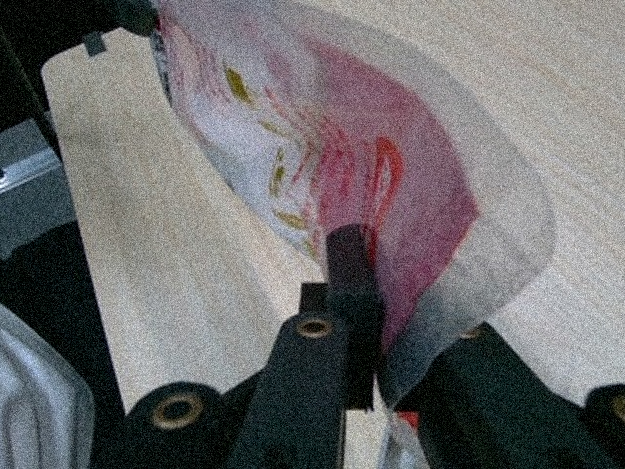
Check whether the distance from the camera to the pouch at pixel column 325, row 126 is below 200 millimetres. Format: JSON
{"result": true}
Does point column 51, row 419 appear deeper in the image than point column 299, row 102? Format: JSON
{"result": true}
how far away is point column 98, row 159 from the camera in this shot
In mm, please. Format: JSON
{"result_mm": 400}
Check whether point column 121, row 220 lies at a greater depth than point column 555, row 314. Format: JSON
{"result": true}
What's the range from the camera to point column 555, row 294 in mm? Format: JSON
{"result_mm": 268}
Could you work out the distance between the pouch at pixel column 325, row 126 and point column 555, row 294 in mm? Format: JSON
{"result_mm": 226}
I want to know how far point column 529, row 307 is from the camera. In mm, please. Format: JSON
{"result_mm": 267}
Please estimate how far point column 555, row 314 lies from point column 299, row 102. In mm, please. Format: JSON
{"result_mm": 228}
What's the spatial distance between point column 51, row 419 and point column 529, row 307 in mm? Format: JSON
{"result_mm": 351}
